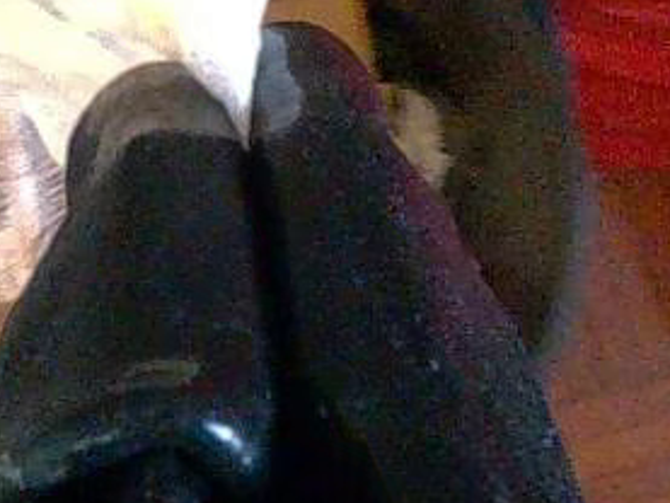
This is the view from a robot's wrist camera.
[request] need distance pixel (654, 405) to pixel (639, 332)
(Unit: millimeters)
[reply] I'd say 46 mm.
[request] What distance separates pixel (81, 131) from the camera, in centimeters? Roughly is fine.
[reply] It's about 8 cm away.
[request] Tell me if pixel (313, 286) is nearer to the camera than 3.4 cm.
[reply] no
